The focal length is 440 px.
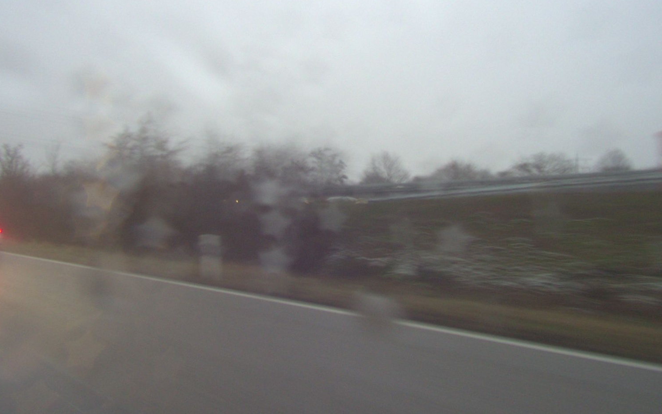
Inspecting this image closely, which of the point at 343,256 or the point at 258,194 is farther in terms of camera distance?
the point at 343,256

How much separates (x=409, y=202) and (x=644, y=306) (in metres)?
11.2

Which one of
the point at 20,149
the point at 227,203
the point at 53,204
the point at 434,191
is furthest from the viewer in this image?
the point at 20,149

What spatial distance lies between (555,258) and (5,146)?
4819cm

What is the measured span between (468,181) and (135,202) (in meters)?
15.5

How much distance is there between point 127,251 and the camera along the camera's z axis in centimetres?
1883

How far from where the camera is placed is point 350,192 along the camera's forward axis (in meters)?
25.3

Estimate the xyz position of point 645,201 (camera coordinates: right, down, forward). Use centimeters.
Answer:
(979, -17, 1447)

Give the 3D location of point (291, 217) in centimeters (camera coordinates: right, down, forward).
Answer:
(-155, 39, 1691)

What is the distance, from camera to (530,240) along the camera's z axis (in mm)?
15113

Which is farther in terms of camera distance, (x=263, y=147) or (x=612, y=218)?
(x=263, y=147)

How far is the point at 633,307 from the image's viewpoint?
10090 mm

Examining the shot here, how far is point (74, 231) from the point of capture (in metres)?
23.0

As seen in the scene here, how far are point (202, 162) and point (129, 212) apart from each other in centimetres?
408

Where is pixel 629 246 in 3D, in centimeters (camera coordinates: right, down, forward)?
(856, 109, 1331)

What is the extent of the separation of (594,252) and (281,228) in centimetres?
1040

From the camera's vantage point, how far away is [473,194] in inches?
751

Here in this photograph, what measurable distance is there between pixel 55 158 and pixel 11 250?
19.8 metres

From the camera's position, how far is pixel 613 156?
57.1 ft

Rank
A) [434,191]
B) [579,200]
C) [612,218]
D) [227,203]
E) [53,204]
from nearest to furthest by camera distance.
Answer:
[612,218] → [579,200] → [227,203] → [434,191] → [53,204]

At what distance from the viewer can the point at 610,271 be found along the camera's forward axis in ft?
41.8

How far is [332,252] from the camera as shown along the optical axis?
64.6ft

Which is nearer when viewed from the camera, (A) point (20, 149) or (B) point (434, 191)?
(B) point (434, 191)
